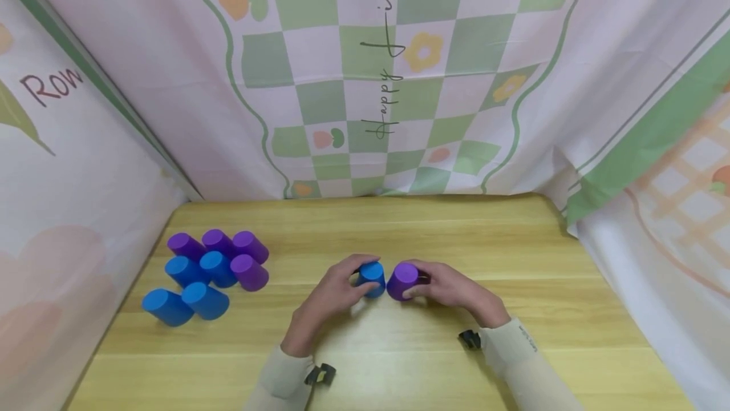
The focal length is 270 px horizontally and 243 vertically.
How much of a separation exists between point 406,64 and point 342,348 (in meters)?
0.550

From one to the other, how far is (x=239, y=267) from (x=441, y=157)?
510mm

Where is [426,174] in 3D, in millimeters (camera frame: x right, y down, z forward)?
(185, -84, 674)

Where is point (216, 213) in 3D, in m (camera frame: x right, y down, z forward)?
(-0.367, 0.024, 0.742)

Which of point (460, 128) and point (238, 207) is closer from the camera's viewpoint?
point (460, 128)

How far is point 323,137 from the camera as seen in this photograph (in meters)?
0.569

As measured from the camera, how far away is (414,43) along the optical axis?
40.6 cm

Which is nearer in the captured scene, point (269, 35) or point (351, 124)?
point (269, 35)

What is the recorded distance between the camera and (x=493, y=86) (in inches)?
18.51

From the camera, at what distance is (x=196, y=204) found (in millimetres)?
770

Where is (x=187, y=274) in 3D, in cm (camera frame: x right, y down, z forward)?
(-31.6, 14.8, 52.5)

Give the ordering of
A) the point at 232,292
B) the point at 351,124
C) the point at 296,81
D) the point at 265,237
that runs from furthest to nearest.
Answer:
the point at 351,124 > the point at 265,237 > the point at 232,292 > the point at 296,81

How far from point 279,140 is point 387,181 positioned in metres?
0.298

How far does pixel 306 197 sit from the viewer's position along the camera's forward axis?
77.0 centimetres

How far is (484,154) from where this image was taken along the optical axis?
0.594 meters

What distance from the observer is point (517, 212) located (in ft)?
2.274

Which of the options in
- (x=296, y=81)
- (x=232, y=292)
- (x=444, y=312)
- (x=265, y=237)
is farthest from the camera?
(x=265, y=237)

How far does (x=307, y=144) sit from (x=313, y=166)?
6.9 centimetres

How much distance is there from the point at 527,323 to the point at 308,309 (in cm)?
41.7

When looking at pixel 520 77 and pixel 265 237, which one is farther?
pixel 265 237

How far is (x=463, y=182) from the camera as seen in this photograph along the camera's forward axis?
652 millimetres

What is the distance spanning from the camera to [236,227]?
69.3 cm

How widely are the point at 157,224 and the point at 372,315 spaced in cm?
56.6
